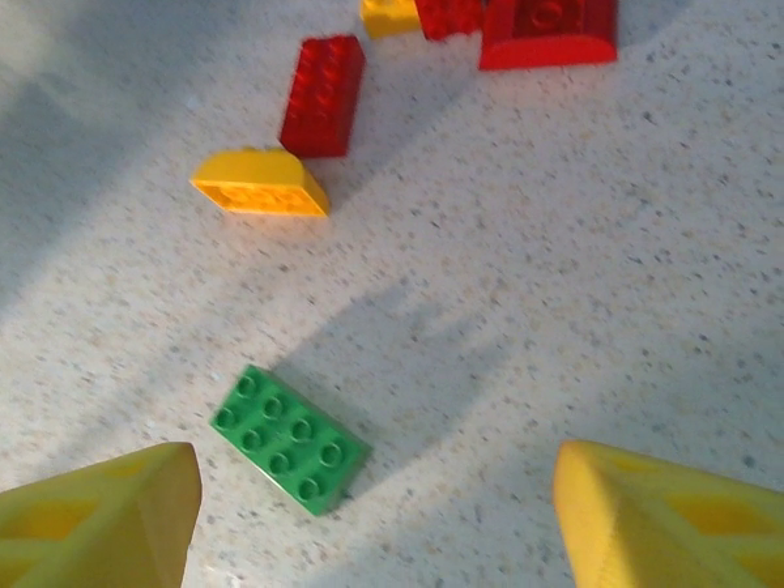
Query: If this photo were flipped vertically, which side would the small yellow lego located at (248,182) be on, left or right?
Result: left
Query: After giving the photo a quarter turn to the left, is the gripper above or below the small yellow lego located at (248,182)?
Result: above
